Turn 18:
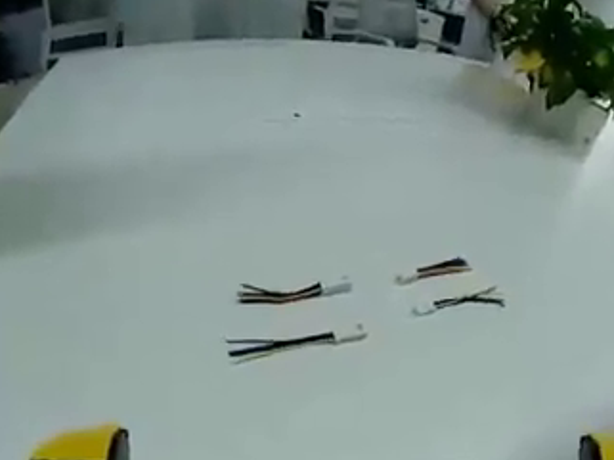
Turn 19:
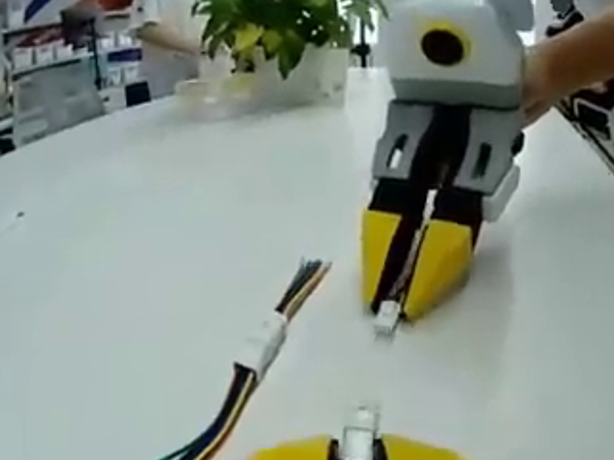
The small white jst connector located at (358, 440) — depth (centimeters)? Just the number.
11.7

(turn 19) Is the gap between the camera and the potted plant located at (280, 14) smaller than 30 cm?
Nope

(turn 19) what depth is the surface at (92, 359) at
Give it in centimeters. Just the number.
17.3

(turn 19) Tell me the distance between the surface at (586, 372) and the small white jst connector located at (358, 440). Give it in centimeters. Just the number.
10.8

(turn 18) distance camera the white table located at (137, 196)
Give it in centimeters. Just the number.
40.4

